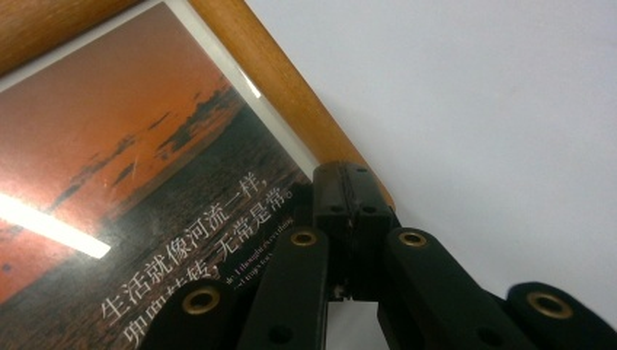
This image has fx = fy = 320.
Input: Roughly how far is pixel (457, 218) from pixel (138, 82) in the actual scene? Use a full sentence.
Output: As the crow flies, pixel (457, 218) to pixel (138, 82) is 144mm.
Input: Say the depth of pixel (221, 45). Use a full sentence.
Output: The z-distance from the camera to pixel (221, 45) is 141mm.
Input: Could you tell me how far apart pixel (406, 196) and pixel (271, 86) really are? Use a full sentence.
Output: Measured in 3D, the distance from pixel (406, 196) to pixel (271, 86) is 76mm.
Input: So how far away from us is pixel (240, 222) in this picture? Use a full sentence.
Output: The camera sees pixel (240, 222) at a depth of 117mm.
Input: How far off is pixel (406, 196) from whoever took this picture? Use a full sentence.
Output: The depth of pixel (406, 196) is 141mm.
